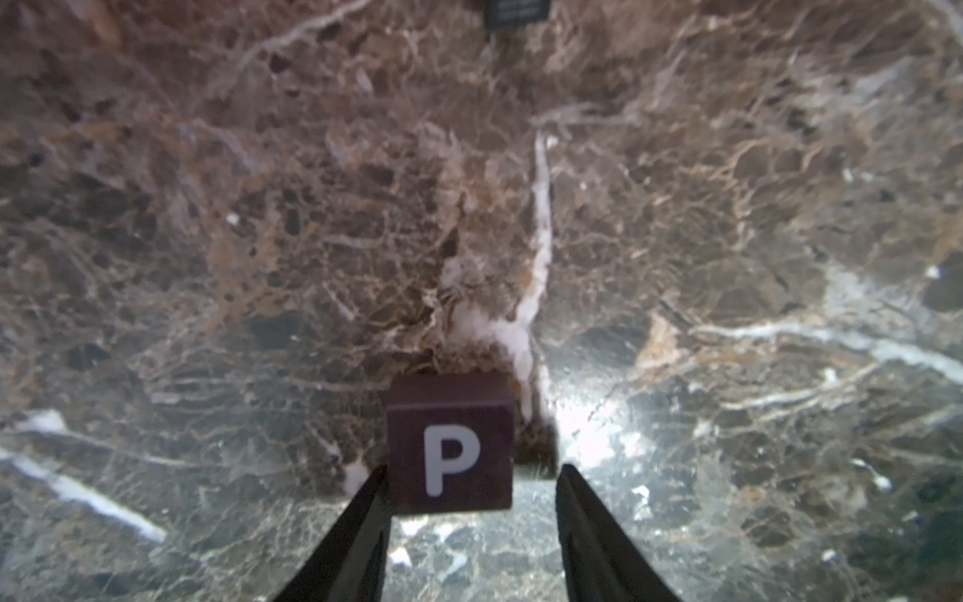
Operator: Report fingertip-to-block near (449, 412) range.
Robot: About 32 mm.
